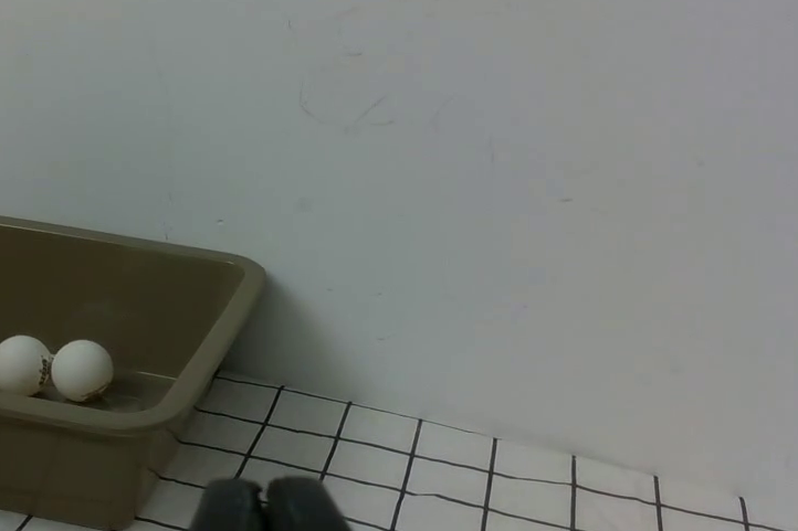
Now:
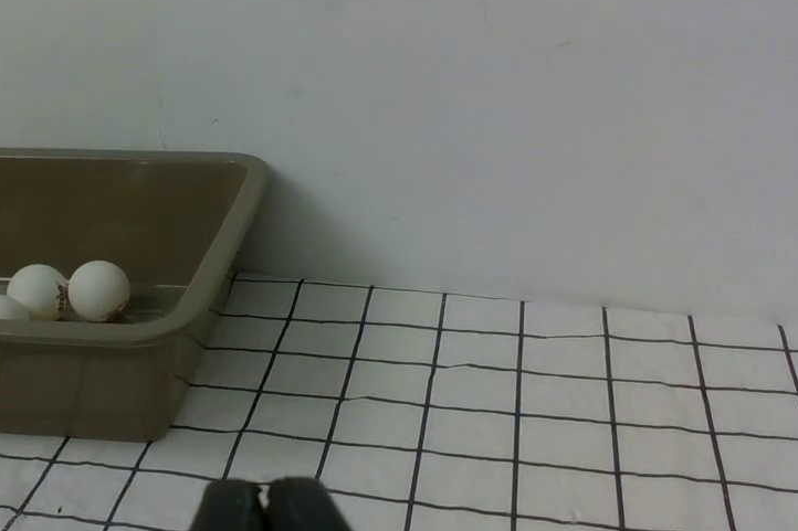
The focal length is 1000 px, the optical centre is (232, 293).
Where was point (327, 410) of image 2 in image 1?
hidden
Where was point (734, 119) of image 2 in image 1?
[717, 293]
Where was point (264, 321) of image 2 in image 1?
[240, 423]
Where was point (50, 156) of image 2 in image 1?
[53, 231]
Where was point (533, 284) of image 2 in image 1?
[508, 422]
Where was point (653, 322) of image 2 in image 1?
[620, 478]
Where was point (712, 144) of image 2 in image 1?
[694, 313]
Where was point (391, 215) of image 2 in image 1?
[378, 336]
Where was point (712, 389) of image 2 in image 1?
out of view
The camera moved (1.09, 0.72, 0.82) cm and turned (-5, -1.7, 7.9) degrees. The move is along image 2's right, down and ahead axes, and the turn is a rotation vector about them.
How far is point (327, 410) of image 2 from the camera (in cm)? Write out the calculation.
Match in image 1: hidden, so can't triangulate
Depth ≈ 55.9 cm
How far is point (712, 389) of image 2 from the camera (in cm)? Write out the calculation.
Match in image 1: out of view, so can't triangulate
Depth ≈ 54.5 cm
